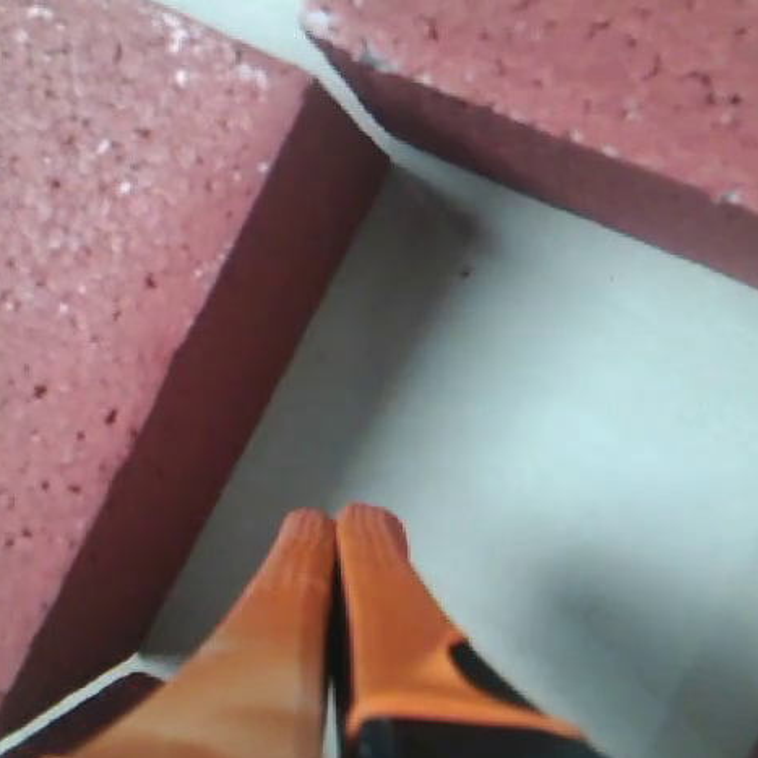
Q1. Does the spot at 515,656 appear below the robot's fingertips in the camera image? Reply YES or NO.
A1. YES.

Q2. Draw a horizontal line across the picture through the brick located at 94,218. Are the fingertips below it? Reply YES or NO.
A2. YES.

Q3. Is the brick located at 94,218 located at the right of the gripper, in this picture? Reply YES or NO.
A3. NO.

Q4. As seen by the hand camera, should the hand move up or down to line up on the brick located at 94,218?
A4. Up.

